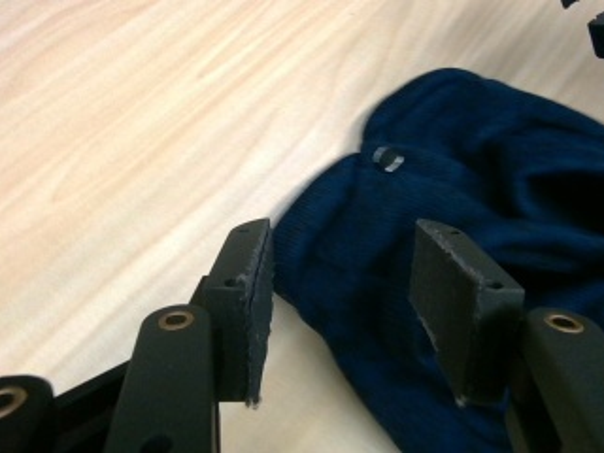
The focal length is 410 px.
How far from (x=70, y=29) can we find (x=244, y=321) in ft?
0.802

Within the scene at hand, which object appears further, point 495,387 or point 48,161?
point 48,161

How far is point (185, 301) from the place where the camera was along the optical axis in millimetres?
182

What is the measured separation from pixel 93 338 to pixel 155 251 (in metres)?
0.044

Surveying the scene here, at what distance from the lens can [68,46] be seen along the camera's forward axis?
0.234 meters

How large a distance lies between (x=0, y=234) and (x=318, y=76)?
179 mm

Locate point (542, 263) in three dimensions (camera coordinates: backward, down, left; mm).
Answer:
(-172, 16, -102)

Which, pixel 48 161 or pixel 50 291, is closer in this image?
pixel 50 291

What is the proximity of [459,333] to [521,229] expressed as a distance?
0.376ft

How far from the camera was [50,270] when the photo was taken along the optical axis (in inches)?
7.26

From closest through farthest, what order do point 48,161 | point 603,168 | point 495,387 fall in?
point 495,387 < point 603,168 < point 48,161

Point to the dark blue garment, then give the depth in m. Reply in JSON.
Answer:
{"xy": [512, 227], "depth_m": 0.173}

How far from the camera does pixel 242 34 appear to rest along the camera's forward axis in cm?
24.5

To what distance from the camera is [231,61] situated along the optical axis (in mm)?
236

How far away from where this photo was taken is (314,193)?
18.8 cm

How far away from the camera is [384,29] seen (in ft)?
0.831

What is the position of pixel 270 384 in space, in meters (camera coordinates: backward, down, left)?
(-0.171, 0.066, 0.013)

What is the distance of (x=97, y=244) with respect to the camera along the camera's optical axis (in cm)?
19.0
